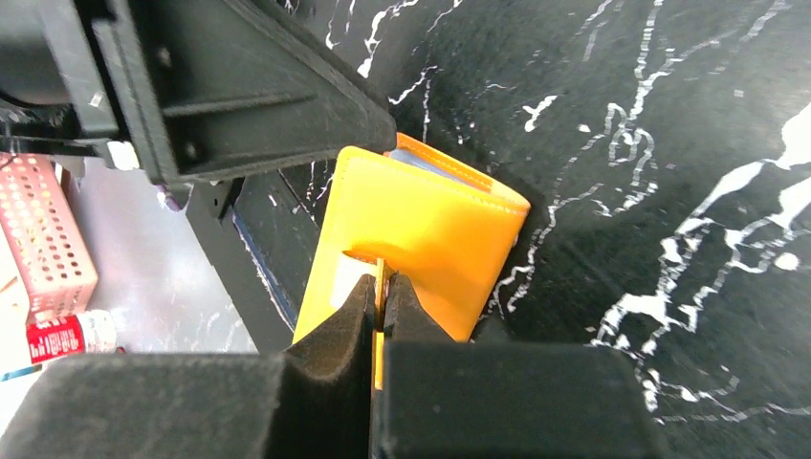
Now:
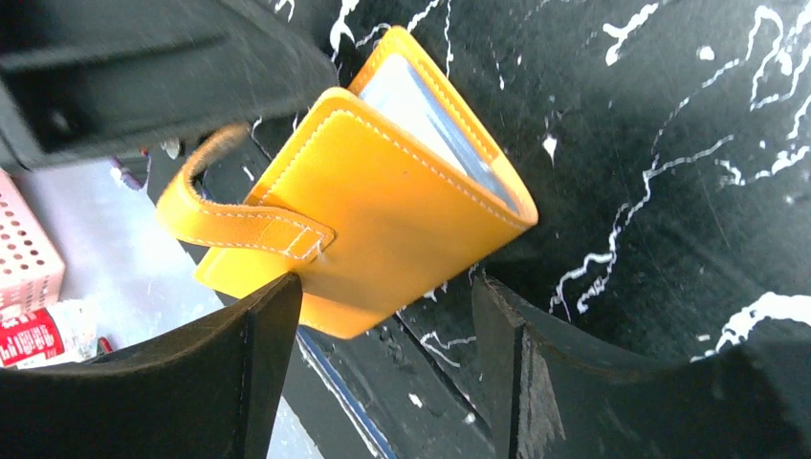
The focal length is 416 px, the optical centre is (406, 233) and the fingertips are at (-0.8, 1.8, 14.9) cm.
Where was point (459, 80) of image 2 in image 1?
[432, 137]
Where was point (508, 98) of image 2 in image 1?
[464, 150]
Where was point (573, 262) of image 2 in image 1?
[505, 272]
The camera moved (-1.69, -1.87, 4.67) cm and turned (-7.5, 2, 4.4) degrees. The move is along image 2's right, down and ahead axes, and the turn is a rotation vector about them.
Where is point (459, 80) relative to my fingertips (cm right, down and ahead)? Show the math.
Same point in image 1: (432, 137)
Lens distortion: small
Without the rotation = (432, 137) rotated by (7.5, -2, -4.4) degrees = (408, 76)
Shift in x = 408 − 459 = -51 px
Pixels from centre = 408 − 406 = 2 px
Depth = (focal length × move right − pixels from centre × move ahead) / shift = (416 × (-1.69) − 2 × 4.67) / (-51) = (-703.04 − 9.34) / (-51) = -712.38 / (-51) = 14.0 cm
Right of the camera = (x − centre x) × depth / focal length = (459 − 406) × 14.0 / 416 = 1.8 cm
Down from the camera = (y − centre y) × depth / focal length = (80 − 233) × 14.0 / 416 = -5.1 cm
From the fingertips = (right, down, depth) − fingertips = (1.8, -5.1, 14.0) − (-0.8, 1.8, 14.9) = (2.6, -6.9, -0.9) cm
Between the fingers? no
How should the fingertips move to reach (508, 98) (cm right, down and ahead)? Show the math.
Same point in image 1: (464, 150)
Lens distortion: small
Without the rotation = (464, 150) rotated by (7.5, -2, -4.4) degrees = (442, 88)
Shift in x = 442 − 508 = -66 px
Pixels from centre = 442 − 406 = 36 px
Depth = (focal length × move right − pixels from centre × move ahead) / shift = (416 × (-1.69) − 36 × 4.67) / (-66) = (-703.04 − 168.12) / (-66) = -871.16 / (-66) = 13.2 cm
Right of the camera = (x − centre x) × depth / focal length = (508 − 406) × 13.2 / 416 = 3.2 cm
Down from the camera = (y − centre y) × depth / focal length = (98 − 233) × 13.2 / 416 = -4.3 cm
From the fingertips = (right, down, depth) − fingertips = (3.2, -4.3, 13.2) − (-0.8, 1.8, 14.9) = (4.0, -6.1, -1.7) cm
Between the fingers? no
